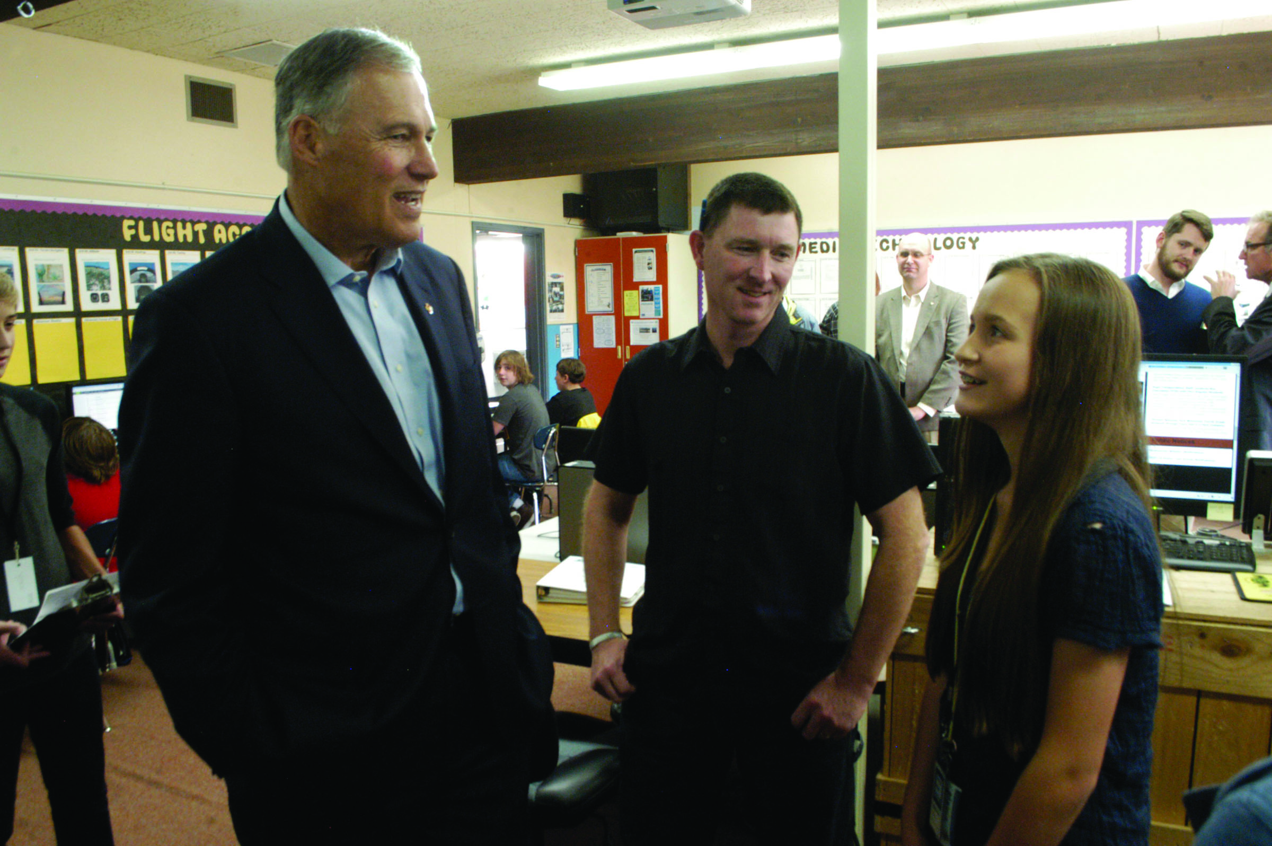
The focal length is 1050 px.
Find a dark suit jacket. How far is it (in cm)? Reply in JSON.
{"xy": [307, 513], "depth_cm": 132.9}
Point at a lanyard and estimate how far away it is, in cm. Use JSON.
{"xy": [961, 617], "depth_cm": 143.7}
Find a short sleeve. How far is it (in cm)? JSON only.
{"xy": [882, 440], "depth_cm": 170.5}
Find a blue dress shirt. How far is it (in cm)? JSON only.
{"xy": [386, 347], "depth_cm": 145.2}
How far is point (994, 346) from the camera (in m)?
1.393
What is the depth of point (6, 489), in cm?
201.9
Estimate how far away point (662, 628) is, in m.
1.770
